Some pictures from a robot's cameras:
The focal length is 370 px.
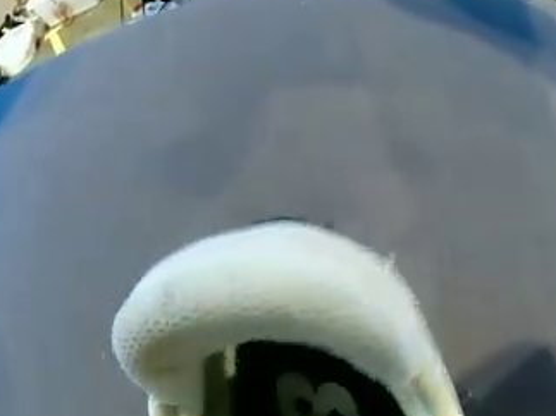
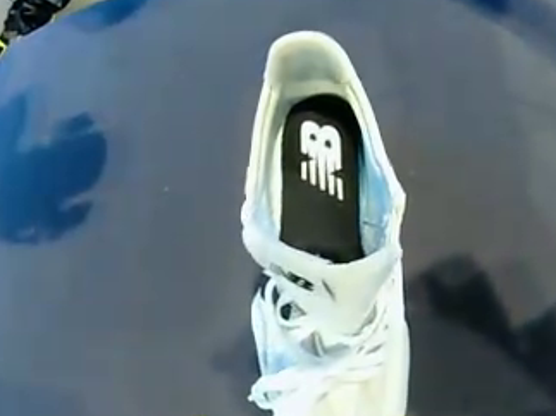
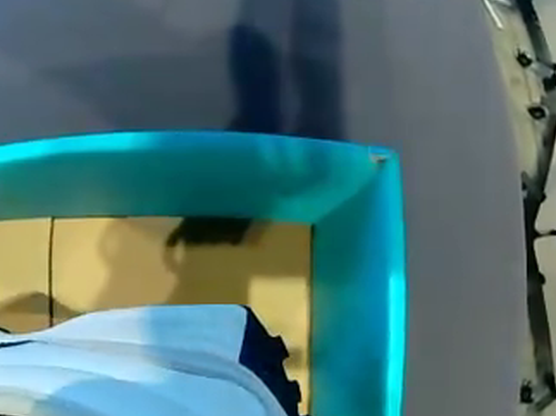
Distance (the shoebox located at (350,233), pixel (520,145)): 1.539 metres
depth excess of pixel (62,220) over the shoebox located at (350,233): 0.061 metres
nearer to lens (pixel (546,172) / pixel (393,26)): pixel (393,26)
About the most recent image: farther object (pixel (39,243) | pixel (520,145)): pixel (520,145)
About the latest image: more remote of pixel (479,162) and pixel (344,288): pixel (479,162)
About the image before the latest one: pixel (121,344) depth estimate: 0.286 metres
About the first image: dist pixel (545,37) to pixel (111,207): 0.339 metres
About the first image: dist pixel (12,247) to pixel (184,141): 0.133 metres
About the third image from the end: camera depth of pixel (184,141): 0.200 metres
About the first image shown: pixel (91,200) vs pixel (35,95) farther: pixel (35,95)
